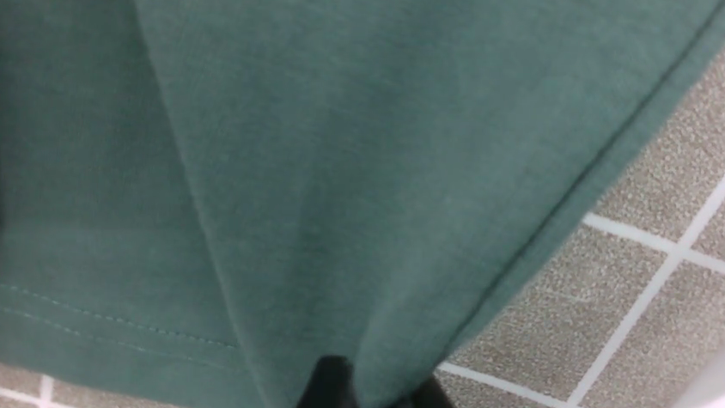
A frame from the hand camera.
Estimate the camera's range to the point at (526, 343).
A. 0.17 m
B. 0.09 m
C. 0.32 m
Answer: A
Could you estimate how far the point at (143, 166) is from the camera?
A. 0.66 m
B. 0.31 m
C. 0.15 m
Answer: C
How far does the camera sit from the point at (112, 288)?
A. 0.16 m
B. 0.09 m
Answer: A
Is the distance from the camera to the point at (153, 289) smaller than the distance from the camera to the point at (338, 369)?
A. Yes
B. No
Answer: B
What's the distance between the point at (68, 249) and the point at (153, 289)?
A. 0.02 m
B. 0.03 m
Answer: A
